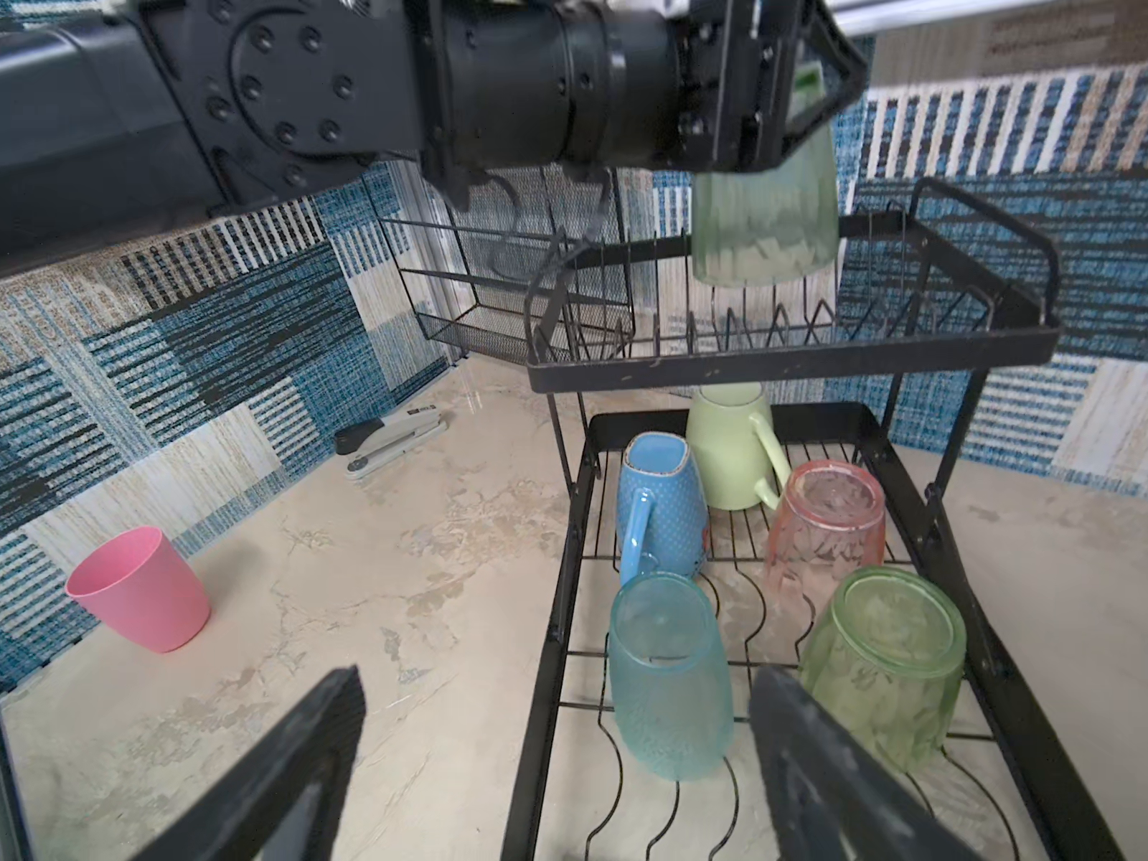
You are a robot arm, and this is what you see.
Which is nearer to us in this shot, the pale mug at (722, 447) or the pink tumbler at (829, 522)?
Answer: The nearer one is the pink tumbler.
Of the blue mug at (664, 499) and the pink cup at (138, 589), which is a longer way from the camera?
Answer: It would be the pink cup.
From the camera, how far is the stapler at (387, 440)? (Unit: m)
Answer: 0.679 metres from the camera.
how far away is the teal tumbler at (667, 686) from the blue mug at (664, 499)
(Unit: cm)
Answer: That's roughly 14.4 centimetres.
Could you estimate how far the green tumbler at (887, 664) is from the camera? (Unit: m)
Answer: Close to 0.264 metres.
